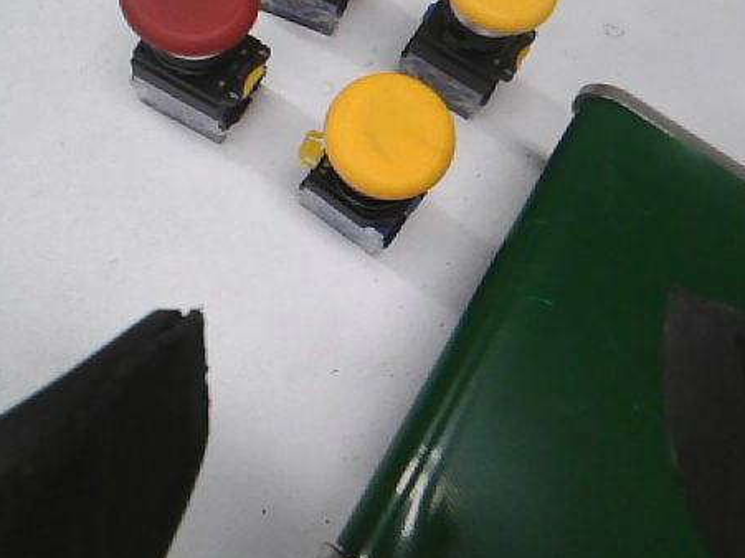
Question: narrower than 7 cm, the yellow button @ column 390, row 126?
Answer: yes

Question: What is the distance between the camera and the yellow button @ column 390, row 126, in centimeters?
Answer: 23.0 cm

